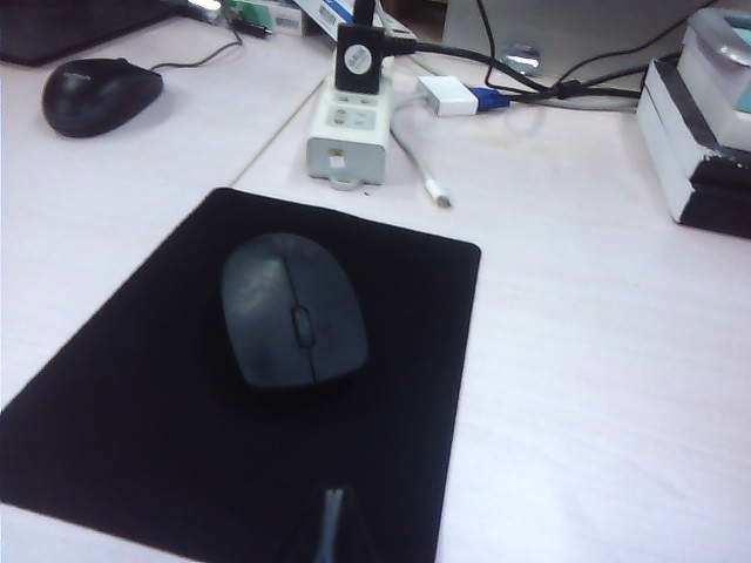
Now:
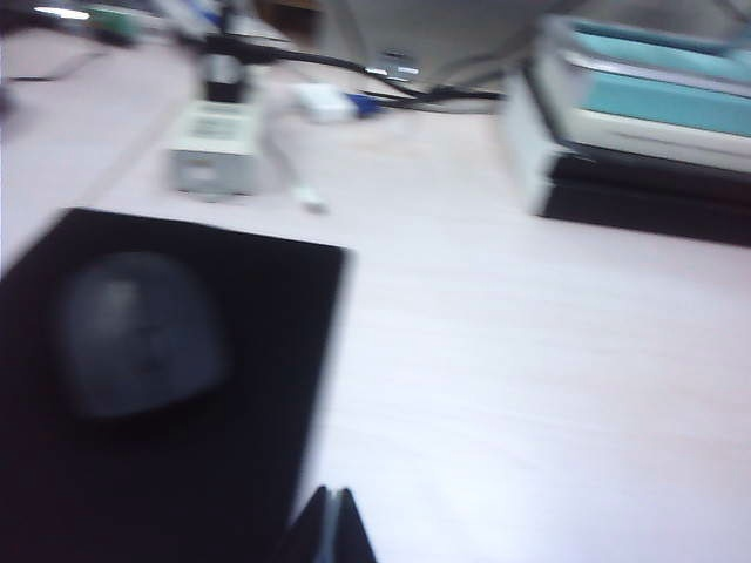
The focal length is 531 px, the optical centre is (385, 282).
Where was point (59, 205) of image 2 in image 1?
[206, 185]
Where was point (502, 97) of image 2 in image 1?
[636, 95]
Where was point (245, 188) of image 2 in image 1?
[375, 178]
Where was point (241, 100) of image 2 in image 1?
[371, 90]
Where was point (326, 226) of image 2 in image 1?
[451, 221]
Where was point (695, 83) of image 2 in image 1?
out of view
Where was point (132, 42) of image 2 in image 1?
[264, 32]
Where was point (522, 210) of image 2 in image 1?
[659, 216]
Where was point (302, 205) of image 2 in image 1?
[427, 198]
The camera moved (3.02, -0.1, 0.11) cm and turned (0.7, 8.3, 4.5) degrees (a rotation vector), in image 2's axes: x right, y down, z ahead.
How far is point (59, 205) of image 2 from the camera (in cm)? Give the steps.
Match in image 1: (206, 185)
Lens distortion: small
With the camera's turn undone = (206, 185) rotated by (-0.7, -8.3, -4.5) degrees = (108, 204)
Shift in x = 108 - 59 = 49 px
Pixels from centre = 108 - 385 = -277 px
Depth = (focal length * move right - pixels from centre * move ahead) / shift = (531 * 3.02 - (-277) * 0.11) / 49 = (1603.62 - (-30.47)) / 49 = 1634.09 / 49 = 33.3 cm
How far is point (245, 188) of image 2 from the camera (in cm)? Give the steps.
Match in image 1: (375, 178)
Lens distortion: small
With the camera's turn undone = (375, 178) rotated by (-0.7, -8.3, -4.5) degrees = (289, 187)
Shift in x = 289 - 245 = 44 px
Pixels from centre = 289 - 385 = -96 px
Depth = (focal length * move right - pixels from centre * move ahead) / shift = (531 * 3.02 - (-96) * 0.11) / 44 = (1603.62 - (-10.56)) / 44 = 1614.18 / 44 = 36.7 cm
